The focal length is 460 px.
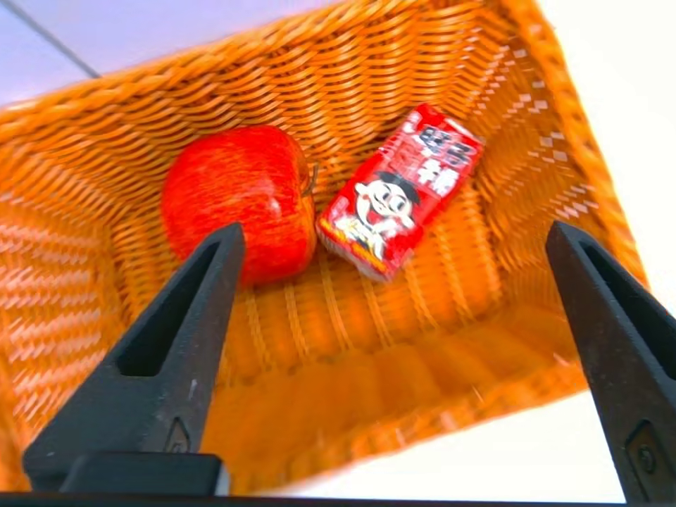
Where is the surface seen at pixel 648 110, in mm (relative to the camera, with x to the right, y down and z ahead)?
(196, -91, 280)

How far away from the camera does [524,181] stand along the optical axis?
22.7 cm

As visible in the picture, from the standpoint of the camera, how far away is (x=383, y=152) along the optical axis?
24.9 cm

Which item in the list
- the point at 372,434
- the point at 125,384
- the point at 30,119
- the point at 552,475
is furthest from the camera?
the point at 552,475

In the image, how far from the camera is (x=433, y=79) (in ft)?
0.821

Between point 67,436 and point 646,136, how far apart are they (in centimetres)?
32.9

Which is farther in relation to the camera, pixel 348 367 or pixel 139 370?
pixel 348 367

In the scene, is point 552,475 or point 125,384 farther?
point 552,475

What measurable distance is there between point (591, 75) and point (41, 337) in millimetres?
355

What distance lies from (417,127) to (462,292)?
0.318 feet

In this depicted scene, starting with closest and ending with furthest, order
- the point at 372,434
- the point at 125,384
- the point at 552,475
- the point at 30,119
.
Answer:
the point at 125,384
the point at 372,434
the point at 30,119
the point at 552,475

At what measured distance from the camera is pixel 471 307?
0.854 feet

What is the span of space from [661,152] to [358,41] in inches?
7.95

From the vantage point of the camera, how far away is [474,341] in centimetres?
23.3

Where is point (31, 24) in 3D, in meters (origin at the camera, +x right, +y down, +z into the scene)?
(-0.122, -0.091, 0.185)

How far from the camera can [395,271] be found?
0.243 m

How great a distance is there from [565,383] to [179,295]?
15.7cm

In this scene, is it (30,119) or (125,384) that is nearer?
(125,384)

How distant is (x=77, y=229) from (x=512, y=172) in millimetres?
247

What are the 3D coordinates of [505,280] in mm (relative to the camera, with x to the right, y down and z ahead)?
(96, 16, 258)

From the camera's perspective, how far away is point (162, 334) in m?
0.086

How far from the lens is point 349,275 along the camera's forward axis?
0.888ft

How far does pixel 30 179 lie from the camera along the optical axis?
0.244 metres
